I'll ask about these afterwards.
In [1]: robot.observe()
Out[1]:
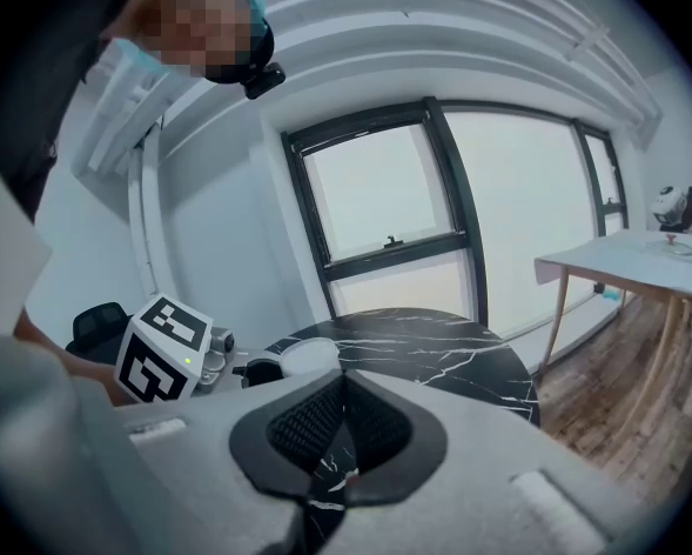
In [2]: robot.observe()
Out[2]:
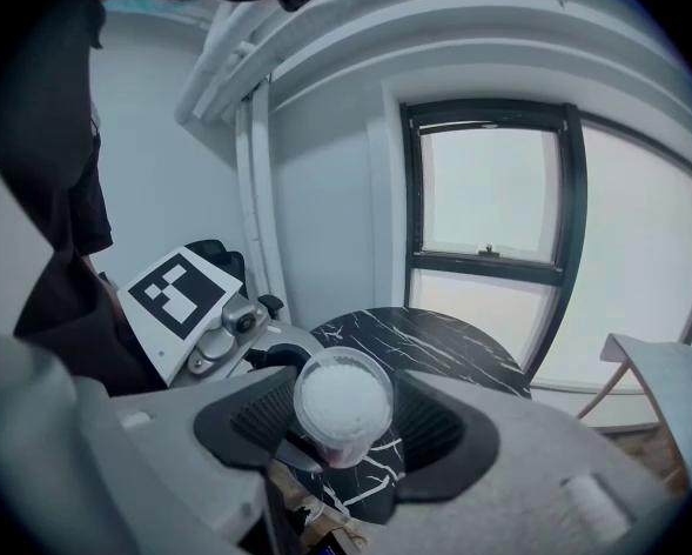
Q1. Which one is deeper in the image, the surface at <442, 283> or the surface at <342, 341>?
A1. The surface at <442, 283>

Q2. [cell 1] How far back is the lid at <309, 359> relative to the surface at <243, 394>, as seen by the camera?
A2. 94mm

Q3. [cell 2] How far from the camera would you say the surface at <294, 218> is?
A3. 1039mm

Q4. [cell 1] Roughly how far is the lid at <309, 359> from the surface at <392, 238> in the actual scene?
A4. 943mm

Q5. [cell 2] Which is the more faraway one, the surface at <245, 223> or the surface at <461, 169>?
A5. The surface at <245, 223>

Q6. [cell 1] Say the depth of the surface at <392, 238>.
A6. 998mm

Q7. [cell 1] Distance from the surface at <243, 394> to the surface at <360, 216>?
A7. 1053mm

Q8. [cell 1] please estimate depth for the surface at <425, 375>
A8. 319mm

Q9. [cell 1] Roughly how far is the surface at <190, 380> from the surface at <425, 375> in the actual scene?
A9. 380mm

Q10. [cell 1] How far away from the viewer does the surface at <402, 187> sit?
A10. 967mm

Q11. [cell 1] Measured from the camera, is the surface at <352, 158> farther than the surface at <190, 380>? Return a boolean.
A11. True

